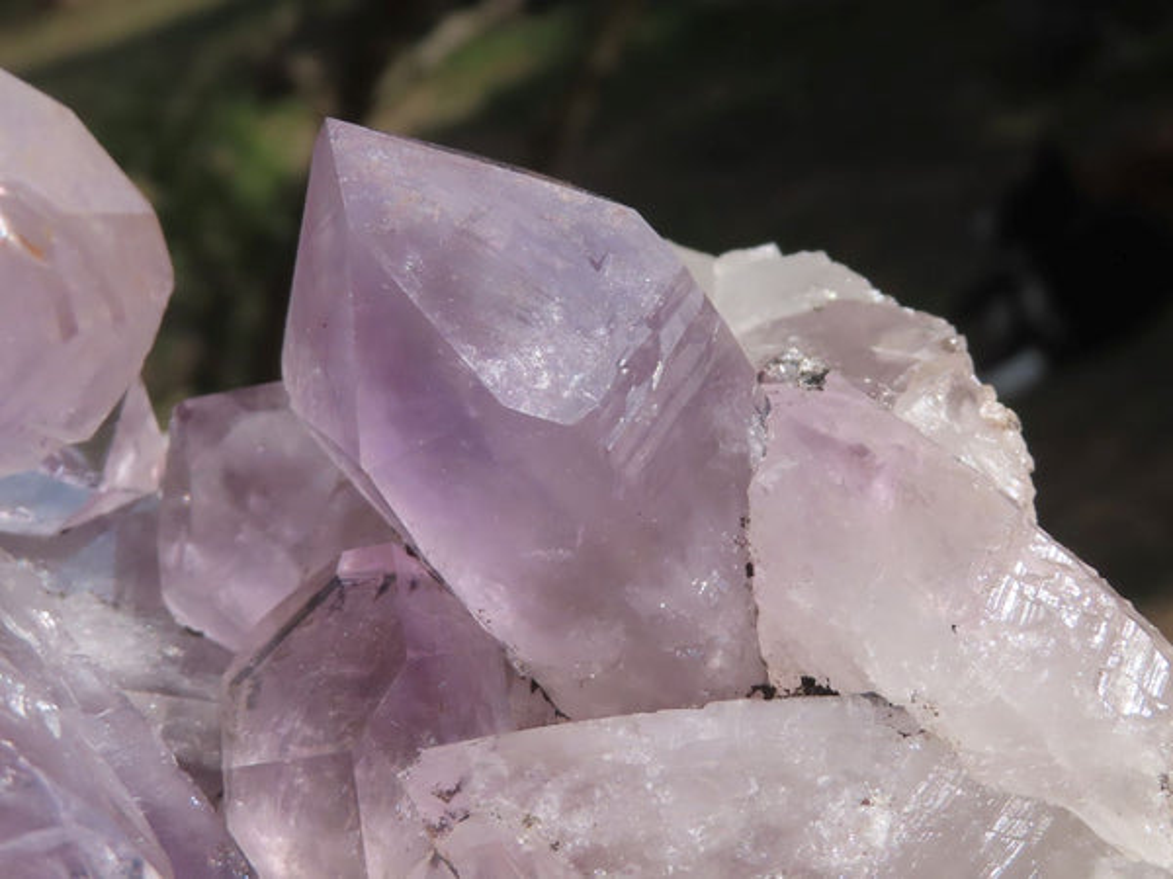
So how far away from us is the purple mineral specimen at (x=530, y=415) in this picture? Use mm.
129 mm, roughly.
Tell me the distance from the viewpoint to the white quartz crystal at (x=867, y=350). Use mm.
The camera is 152 mm from the white quartz crystal at (x=867, y=350).
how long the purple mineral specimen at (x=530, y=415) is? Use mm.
Roughly 35 mm.
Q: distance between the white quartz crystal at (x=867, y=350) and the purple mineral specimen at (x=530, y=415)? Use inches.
~1.2 in
